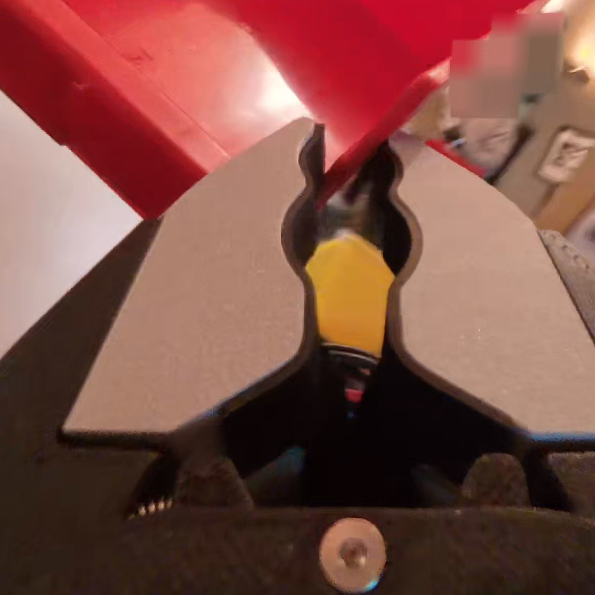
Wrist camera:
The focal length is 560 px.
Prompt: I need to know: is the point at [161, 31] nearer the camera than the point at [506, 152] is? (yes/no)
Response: yes

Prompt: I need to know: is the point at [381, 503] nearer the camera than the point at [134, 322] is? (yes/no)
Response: no

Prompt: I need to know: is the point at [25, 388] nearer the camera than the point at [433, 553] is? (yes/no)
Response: no

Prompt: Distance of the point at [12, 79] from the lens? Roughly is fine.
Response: roughly 142 mm

